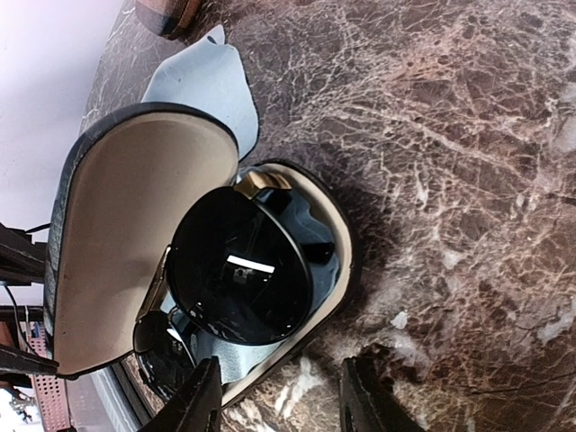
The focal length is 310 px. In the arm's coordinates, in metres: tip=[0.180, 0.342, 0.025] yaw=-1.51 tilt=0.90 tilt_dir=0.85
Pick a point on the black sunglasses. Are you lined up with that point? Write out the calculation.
Black sunglasses: at (238, 279)
Spot straight below the gripper: (313, 359)
Gap right in the image ≈ -0.009 m
Gap up in the image ≈ 0.033 m
Image right, in the arm's axes = (cos(yaw), sin(yaw)) = (cos(-1.51), sin(-1.51)) = (0.061, -0.998)
Image up, in the arm's axes = (-sin(yaw), cos(yaw)) = (0.998, 0.061)
Move = gap right × image right + gap up × image up = -0.009 × (0.061, -0.998) + 0.033 × (0.998, 0.061) = (0.032, 0.011) m
Target = tip + move = (0.180, 0.342) + (0.032, 0.011) = (0.212, 0.353) m
Distance to move = √(0.032² + 0.011²) = 0.034 m
Lined up (within 0.02 m)? 0.034 ≥ 0.02, so no
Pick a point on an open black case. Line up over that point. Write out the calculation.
Open black case: at (135, 235)
Spot straight below the gripper: (313, 359)
Gap right in the image ≈ -0.038 m
Gap up in the image ≈ 0.046 m
Image right, in the arm's axes = (cos(yaw), sin(yaw)) = (cos(-1.51), sin(-1.51)) = (0.061, -0.998)
Image up, in the arm's axes = (-sin(yaw), cos(yaw)) = (0.998, 0.061)
Move = gap right × image right + gap up × image up = -0.038 × (0.061, -0.998) + 0.046 × (0.998, 0.061) = (0.044, 0.041) m
Target = tip + move = (0.180, 0.342) + (0.044, 0.041) = (0.224, 0.383) m
Distance to move = √(0.044² + 0.041²) = 0.060 m
Lined up before the move (within 0.02 m)? 0.060 ≥ 0.02, so no
